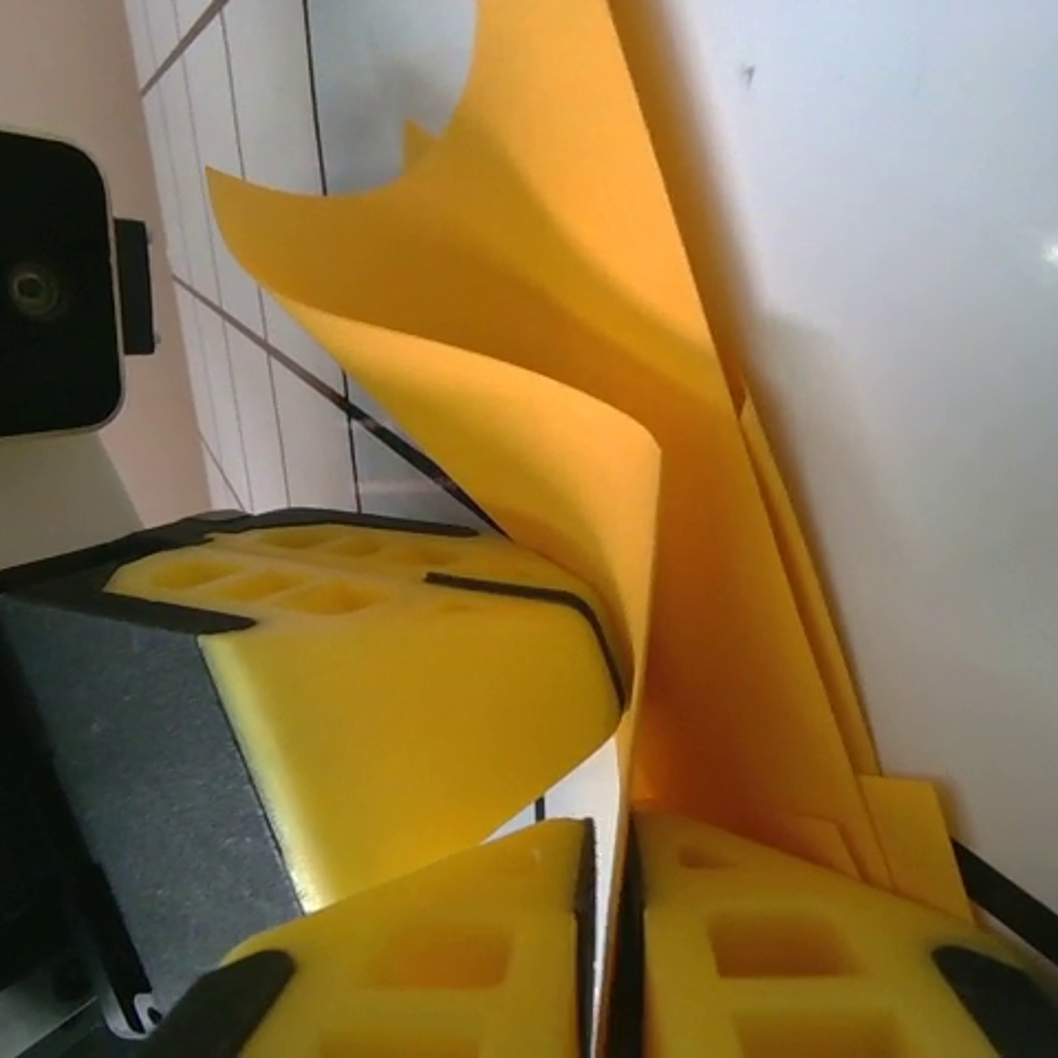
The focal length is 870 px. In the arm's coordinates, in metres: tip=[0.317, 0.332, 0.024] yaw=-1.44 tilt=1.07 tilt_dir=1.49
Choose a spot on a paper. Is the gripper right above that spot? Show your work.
Paper: at (715, 552)
Where the gripper would land: (710, 823)
Gap right in the picture ≈ 0.006 m
Gap up in the picture ≈ 0.035 m
Picture right, in the arm's axes = (cos(yaw), sin(yaw)) = (cos(-1.44), sin(-1.44)) = (0.130, -0.991)
Picture up, in the arm's axes = (-sin(yaw), cos(yaw)) = (0.991, 0.130)
Move = gap right · picture right + gap up · picture up = 0.006 · (0.130, -0.991) + 0.035 · (0.991, 0.130) = (0.035, -0.001) m
Goal = tip + move = (0.317, 0.332) + (0.035, -0.001) = (0.352, 0.331) m
Length of the move = √(0.035² + (-0.001)²) = 0.035 m
Lined up (within 0.02 m)? 0.035 ≥ 0.02, so no
